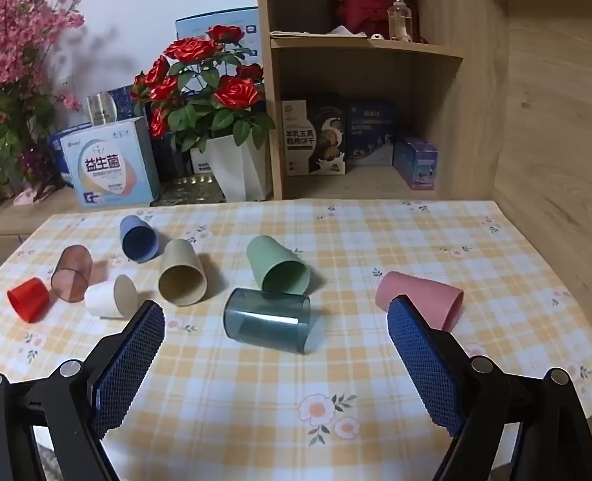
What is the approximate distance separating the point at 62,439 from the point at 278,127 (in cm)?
62.4

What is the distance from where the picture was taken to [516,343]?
32.8 cm

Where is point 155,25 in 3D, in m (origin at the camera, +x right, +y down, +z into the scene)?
(-0.437, -0.683, 0.729)

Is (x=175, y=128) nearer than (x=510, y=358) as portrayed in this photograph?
No

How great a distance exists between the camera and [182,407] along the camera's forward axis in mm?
288

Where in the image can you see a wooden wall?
(578,142)

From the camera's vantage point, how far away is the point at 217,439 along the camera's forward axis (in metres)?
0.26

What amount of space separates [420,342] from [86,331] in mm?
457

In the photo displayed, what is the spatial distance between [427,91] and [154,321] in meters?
0.85

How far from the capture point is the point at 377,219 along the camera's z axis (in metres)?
0.61

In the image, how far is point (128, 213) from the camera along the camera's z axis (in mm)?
675

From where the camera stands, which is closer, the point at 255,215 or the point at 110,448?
the point at 110,448

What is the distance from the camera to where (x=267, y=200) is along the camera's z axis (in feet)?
2.39

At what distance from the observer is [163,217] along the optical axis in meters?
0.65

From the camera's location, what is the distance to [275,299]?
34.6cm

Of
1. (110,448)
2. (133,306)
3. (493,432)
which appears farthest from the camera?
(133,306)

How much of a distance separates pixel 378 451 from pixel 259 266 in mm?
277

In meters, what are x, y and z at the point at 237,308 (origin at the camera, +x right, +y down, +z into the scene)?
(-0.066, 0.078, 0.342)
